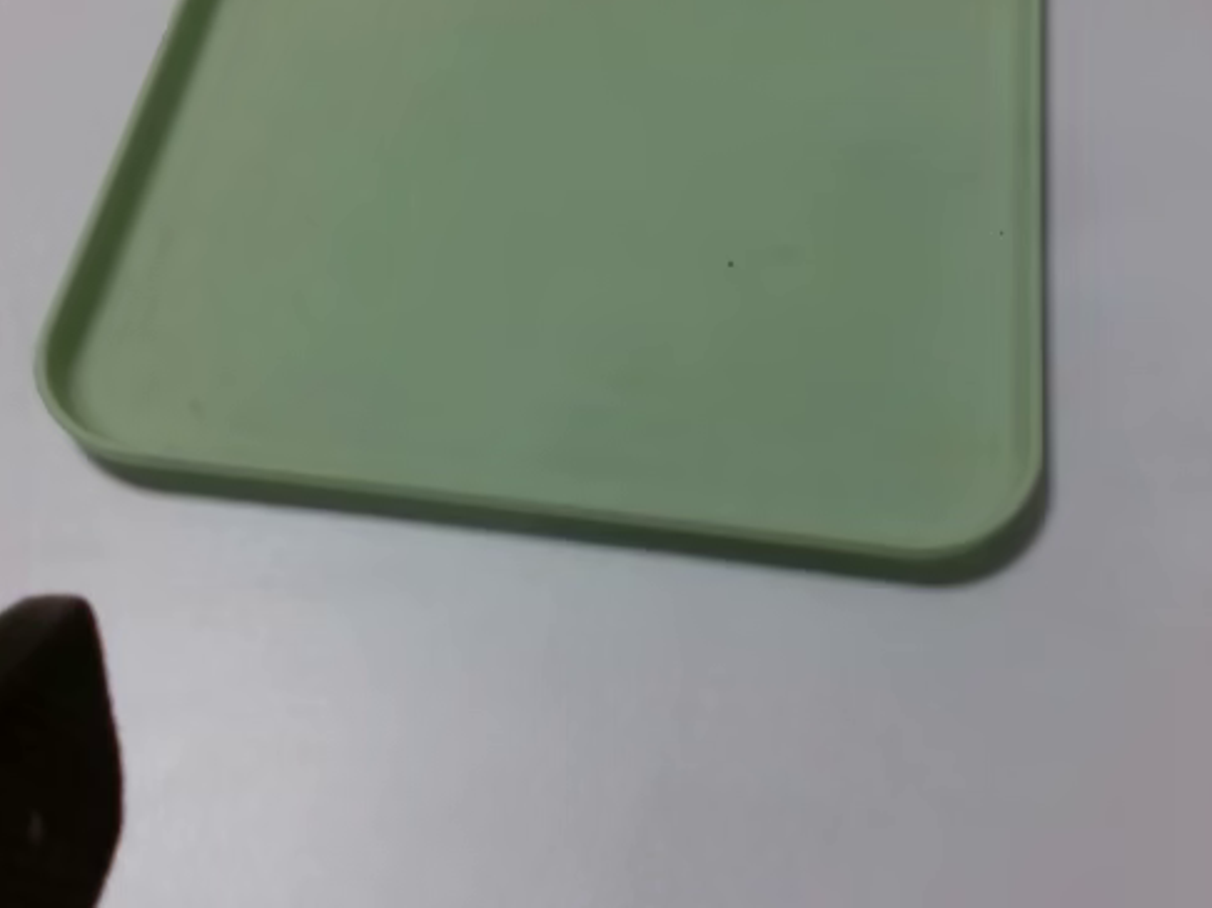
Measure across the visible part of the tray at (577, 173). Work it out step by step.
Physical size ~ 27.5 cm
Opposite edges: (125, 140), (1038, 140)
Size in the image = 1038 - 125 = 913 px
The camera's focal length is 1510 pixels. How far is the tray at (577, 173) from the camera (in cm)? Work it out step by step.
Distance = focal length * physical size / size in the image = 1510 * 27.5 / 913 = 45.5 cm
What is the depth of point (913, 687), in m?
0.368
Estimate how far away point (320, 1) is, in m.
0.501
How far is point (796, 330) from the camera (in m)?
0.424
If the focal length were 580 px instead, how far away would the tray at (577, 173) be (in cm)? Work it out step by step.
Distance = focal length * physical size / size in the image = 580 * 27.5 / 913 = 17.5 cm
